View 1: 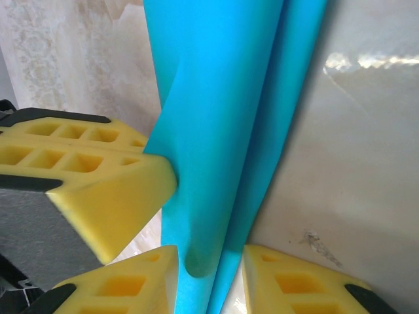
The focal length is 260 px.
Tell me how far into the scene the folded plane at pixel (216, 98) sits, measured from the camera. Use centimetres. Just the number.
6.6

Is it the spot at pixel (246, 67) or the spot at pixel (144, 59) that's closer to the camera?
spot at pixel (246, 67)

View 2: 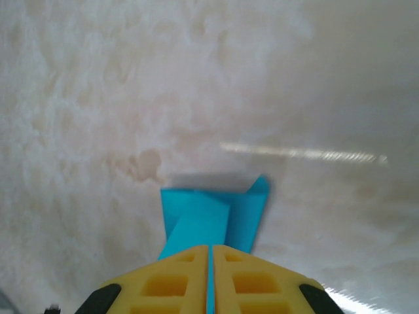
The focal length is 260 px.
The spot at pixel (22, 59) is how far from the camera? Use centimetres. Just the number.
34.6

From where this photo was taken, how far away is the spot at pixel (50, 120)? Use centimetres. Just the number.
30.5

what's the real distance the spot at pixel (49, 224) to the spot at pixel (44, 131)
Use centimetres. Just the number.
11.8

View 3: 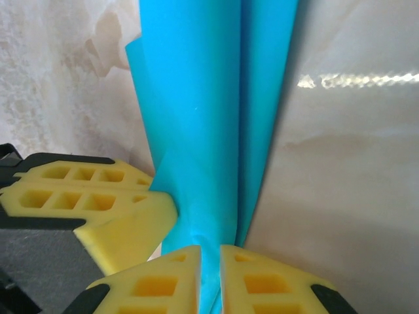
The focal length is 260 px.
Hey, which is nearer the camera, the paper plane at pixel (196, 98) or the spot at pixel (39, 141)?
paper plane at pixel (196, 98)

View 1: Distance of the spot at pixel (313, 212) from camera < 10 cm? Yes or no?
yes

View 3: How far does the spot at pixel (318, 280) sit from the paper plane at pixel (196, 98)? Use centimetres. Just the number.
5.8

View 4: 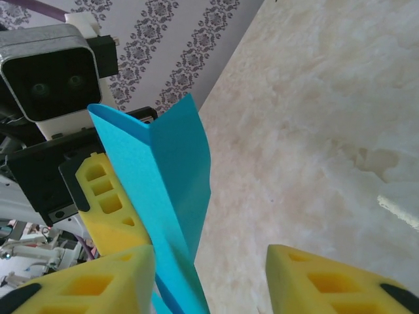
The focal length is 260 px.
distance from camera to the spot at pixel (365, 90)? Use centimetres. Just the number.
27.2

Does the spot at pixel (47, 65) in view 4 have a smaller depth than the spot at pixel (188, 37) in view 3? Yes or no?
no

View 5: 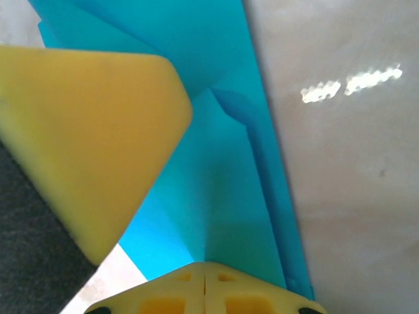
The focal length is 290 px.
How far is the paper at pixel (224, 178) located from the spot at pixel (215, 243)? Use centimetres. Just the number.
2.3

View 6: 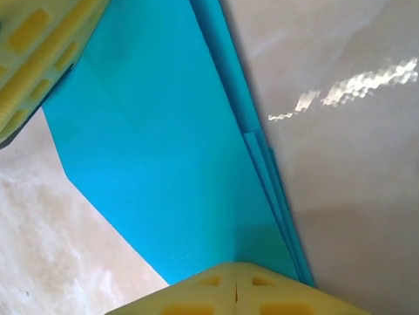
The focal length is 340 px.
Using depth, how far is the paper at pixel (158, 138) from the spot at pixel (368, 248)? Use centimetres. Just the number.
6.0

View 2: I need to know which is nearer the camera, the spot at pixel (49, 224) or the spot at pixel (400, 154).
spot at pixel (400, 154)

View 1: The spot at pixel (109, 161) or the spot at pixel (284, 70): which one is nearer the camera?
spot at pixel (284, 70)

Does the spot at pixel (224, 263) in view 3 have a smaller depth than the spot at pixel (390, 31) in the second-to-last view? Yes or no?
no

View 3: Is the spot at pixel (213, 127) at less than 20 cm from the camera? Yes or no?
yes

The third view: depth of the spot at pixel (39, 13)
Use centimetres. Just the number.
17.1

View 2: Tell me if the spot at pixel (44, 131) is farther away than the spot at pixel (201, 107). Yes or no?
yes

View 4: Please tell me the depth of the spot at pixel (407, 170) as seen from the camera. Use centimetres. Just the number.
20.6

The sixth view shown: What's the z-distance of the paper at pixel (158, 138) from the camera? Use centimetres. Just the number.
9.8

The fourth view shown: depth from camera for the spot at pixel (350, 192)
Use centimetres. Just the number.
24.1

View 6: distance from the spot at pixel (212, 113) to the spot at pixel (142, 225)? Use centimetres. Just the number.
5.2

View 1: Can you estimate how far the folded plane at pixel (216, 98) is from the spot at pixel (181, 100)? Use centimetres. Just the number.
1.5

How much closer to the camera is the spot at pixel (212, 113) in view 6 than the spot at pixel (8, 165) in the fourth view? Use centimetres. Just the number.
5.7

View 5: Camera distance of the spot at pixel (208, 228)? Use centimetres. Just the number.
8.8

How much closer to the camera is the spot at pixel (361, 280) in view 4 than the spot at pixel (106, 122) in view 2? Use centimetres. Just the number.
17.0

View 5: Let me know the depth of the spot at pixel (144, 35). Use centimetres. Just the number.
8.0

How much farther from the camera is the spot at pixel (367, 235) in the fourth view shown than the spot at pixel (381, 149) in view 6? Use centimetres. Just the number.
15.0

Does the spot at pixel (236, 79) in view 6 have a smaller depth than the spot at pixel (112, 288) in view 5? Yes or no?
yes

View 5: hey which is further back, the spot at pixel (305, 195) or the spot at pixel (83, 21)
spot at pixel (83, 21)

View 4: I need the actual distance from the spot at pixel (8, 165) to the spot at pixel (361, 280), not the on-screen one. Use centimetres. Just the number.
17.0

